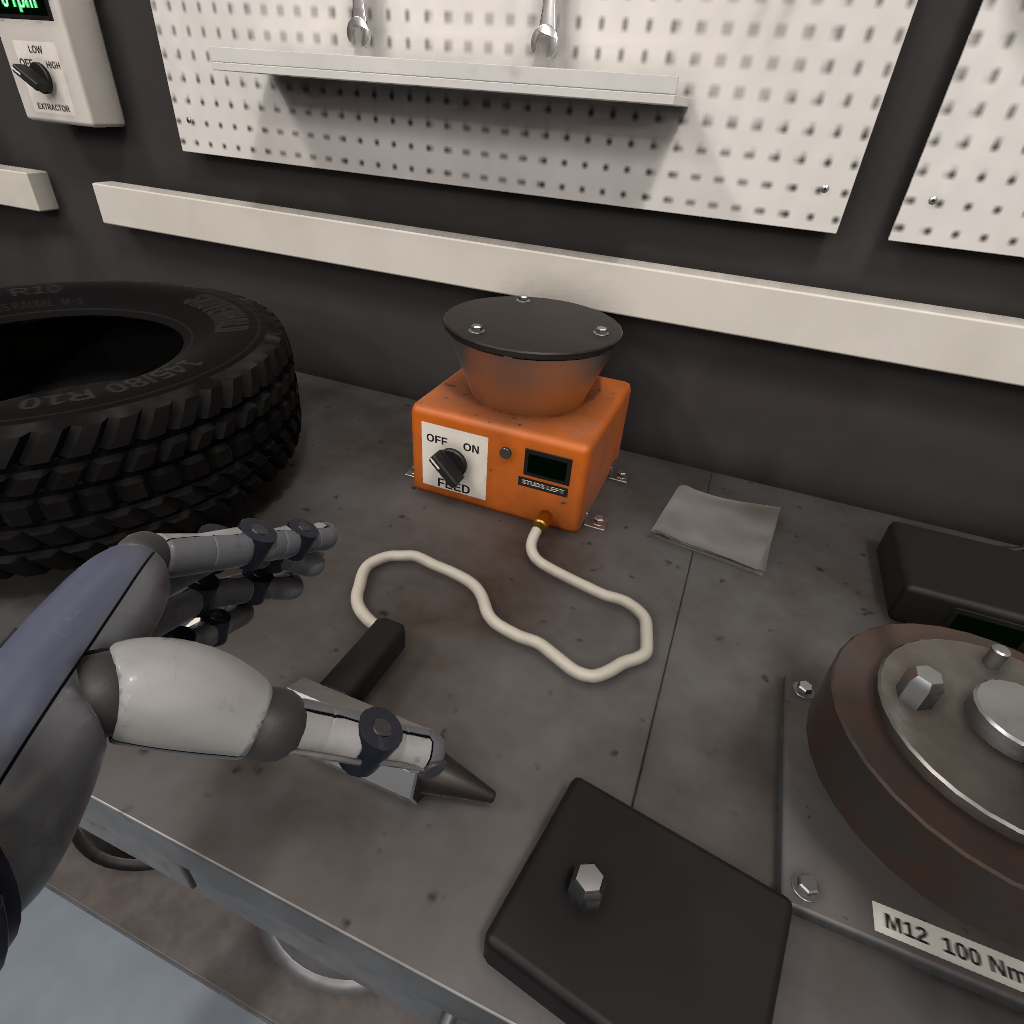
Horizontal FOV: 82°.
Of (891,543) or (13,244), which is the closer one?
(891,543)

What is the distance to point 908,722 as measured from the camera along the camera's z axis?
0.360m

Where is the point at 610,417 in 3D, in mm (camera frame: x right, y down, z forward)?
(116, -112, 697)

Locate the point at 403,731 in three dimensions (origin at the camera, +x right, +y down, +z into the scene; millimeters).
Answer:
(-38, 76, 205)

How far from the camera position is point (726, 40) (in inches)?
22.88

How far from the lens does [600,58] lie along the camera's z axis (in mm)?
626

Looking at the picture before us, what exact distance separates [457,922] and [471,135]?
790 mm

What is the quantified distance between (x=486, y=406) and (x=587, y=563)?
0.708 ft

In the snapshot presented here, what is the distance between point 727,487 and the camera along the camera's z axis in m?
0.807

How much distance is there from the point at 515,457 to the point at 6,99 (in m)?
1.093

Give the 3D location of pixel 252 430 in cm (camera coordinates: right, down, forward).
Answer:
(-27.1, -8.5, 61.5)

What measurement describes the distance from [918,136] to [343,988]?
4.179ft

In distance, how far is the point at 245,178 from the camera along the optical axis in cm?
88.7

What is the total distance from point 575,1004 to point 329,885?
16.5 centimetres

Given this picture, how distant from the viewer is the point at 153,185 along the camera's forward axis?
3.136 feet

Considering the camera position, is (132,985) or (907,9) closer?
(907,9)

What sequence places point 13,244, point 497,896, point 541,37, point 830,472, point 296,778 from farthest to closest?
point 13,244 > point 830,472 > point 541,37 > point 296,778 > point 497,896

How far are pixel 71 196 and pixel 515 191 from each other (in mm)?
848

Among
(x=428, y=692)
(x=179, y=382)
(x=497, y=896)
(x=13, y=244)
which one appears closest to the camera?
(x=497, y=896)

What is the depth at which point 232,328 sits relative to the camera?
2.222 ft

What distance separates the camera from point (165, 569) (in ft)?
0.645

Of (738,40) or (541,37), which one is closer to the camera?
(738,40)

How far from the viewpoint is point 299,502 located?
2.339 feet
